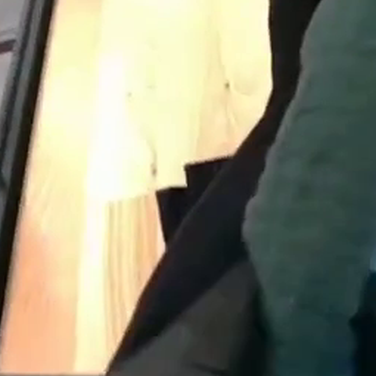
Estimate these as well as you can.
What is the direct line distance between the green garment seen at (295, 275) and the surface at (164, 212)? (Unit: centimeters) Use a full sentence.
The distance of the green garment seen at (295, 275) from the surface at (164, 212) is about 20.8 cm.

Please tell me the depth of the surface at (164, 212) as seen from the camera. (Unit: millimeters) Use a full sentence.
Looking through the camera, the surface at (164, 212) is about 290 mm away.

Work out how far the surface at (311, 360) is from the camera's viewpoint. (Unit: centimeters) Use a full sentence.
The surface at (311, 360) lies at roughly 8.3 cm from the camera.

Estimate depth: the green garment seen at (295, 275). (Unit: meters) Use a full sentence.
The distance between the lens and the green garment seen at (295, 275) is 0.084 m.

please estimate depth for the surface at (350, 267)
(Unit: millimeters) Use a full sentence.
Relative to the camera, the surface at (350, 267) sits at a depth of 83 mm.

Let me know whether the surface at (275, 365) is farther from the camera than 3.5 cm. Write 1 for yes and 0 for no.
1

